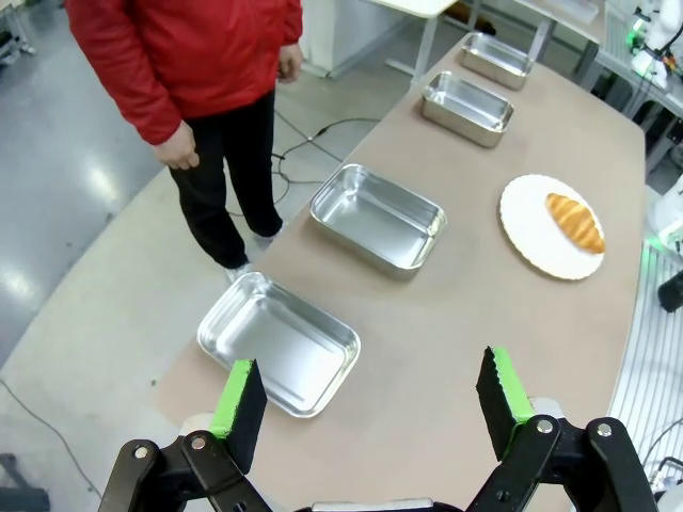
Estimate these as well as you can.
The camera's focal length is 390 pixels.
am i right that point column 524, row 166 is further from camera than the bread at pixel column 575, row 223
Yes
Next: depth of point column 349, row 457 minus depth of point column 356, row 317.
Something like -9.1 cm.
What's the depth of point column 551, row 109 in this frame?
About 81.2 cm from the camera.
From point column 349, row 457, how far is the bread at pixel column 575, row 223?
Roughly 53.0 cm in a straight line.
